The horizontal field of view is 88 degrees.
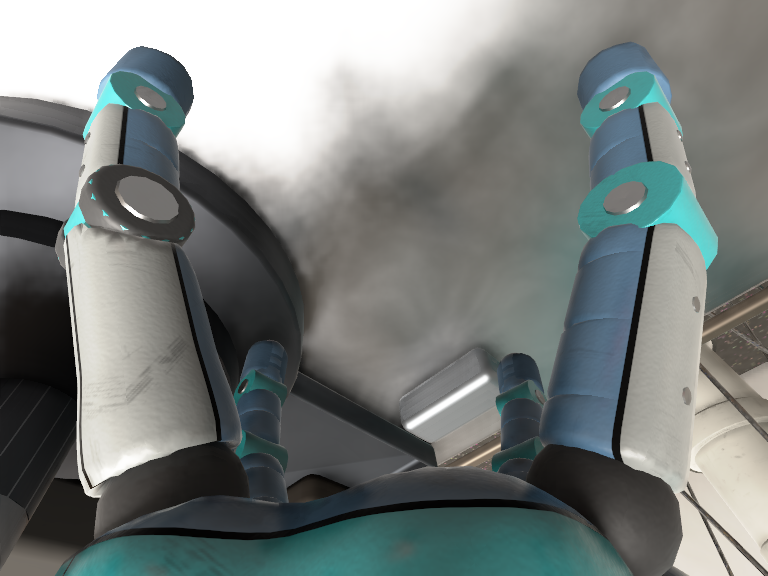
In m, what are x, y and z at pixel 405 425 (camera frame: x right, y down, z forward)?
(0.012, 0.079, 0.230)

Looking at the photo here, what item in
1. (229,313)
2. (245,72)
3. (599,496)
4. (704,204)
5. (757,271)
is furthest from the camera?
(757,271)

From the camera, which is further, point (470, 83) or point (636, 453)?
point (470, 83)

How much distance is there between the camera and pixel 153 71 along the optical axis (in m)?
0.080

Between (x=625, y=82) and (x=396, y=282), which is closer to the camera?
(x=625, y=82)

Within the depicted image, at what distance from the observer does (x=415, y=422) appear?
0.743ft

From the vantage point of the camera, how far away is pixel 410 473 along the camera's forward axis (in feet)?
0.123

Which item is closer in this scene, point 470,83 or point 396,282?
point 470,83

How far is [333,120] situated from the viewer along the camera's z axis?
0.483 ft

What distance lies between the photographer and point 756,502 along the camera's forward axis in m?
0.496

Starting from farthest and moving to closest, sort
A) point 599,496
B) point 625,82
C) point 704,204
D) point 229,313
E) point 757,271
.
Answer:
point 757,271
point 704,204
point 229,313
point 625,82
point 599,496

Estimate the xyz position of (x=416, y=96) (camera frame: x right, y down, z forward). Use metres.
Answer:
(0.012, -0.070, 0.145)

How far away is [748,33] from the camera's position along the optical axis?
0.469 ft

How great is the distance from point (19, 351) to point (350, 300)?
124mm

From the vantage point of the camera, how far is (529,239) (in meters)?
0.187

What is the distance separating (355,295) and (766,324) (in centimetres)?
191.8

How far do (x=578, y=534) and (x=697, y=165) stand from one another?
19.9 cm

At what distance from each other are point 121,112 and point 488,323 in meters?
0.187

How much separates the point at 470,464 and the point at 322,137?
0.811 feet

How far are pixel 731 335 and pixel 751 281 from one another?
5.548ft

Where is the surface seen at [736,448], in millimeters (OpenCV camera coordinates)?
(471, 214, 531)

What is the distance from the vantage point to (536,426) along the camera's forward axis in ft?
0.403

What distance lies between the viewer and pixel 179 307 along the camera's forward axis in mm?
53
